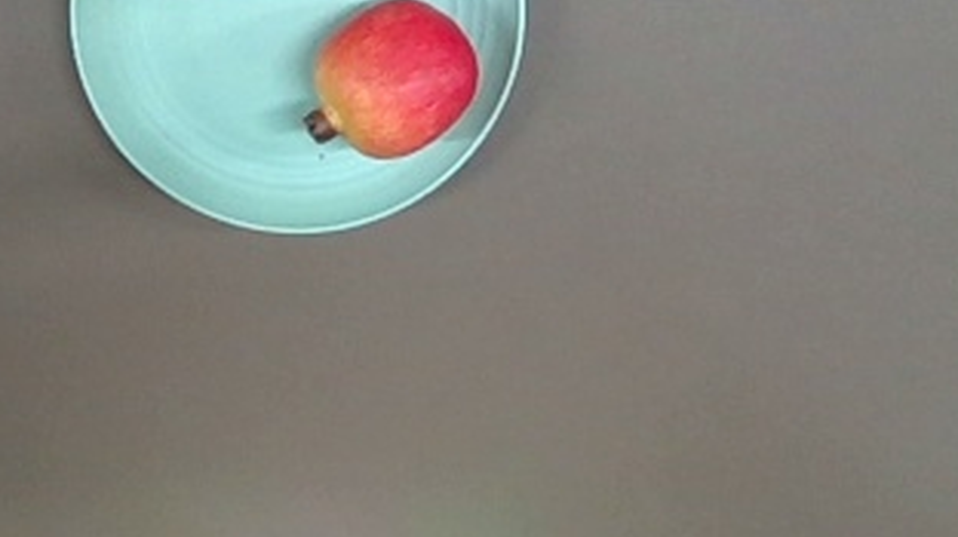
**If a label said the fruit near (397, 69) is longer than the plate near (194, 69), would the label be inaccurate?
(A) no (B) yes**
(B) yes

**If only a small patch of counter is free, is the plate near (194, 69) the worse one to put there rather than the fruit near (397, 69)?
(A) no (B) yes**
(B) yes

